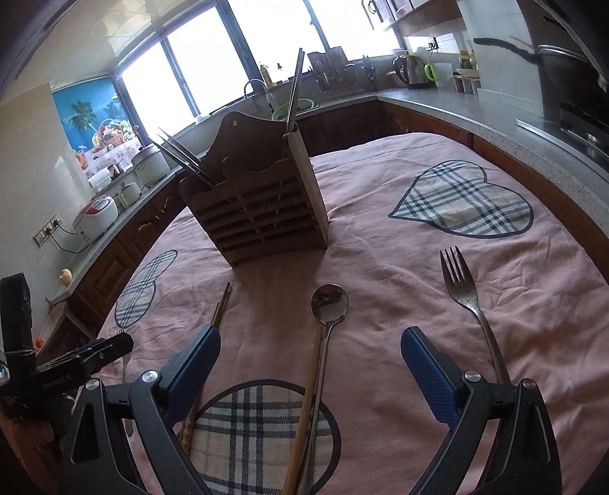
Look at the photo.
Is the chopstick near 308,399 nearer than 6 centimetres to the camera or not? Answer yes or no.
No

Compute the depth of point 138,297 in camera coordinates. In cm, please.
32.9 centimetres

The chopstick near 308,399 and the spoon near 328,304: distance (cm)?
8.2 centimetres

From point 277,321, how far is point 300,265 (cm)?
6.9 centimetres

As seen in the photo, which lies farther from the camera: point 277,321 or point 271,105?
Point 271,105

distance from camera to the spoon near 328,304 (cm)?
19.7 centimetres

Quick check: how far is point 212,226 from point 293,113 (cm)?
15.7 centimetres

